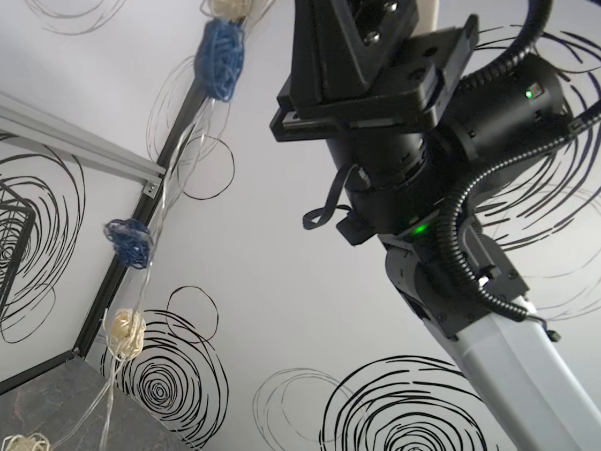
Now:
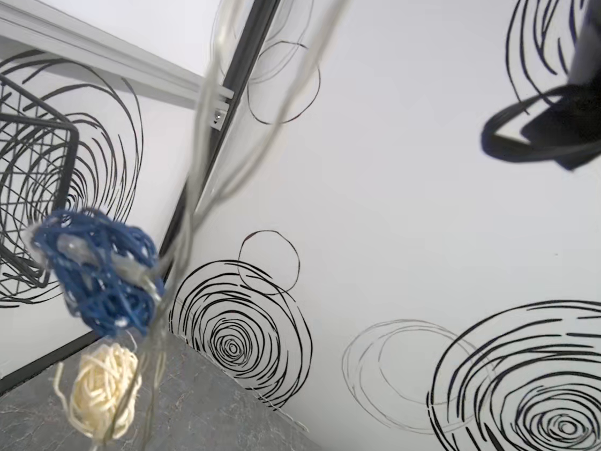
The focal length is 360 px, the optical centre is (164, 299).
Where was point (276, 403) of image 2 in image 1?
[197, 444]
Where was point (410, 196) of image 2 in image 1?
[302, 267]
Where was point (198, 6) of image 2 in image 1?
[138, 103]
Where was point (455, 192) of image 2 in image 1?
[332, 266]
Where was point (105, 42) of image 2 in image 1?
[57, 126]
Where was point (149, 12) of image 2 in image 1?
[96, 104]
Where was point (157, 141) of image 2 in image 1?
[97, 204]
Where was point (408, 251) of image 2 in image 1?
[302, 311]
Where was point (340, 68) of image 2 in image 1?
[249, 163]
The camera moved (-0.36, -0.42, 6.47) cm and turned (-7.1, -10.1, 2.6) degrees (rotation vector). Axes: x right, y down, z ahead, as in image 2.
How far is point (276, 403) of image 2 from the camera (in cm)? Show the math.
Same point in image 1: (197, 444)
Lens distortion: small, but non-square pixels can throw off triangulation
Depth ≈ 75.1 cm
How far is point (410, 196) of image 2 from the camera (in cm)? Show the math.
Same point in image 1: (302, 267)
Lens distortion: small, but non-square pixels can throw off triangulation
Depth ≈ 54.3 cm
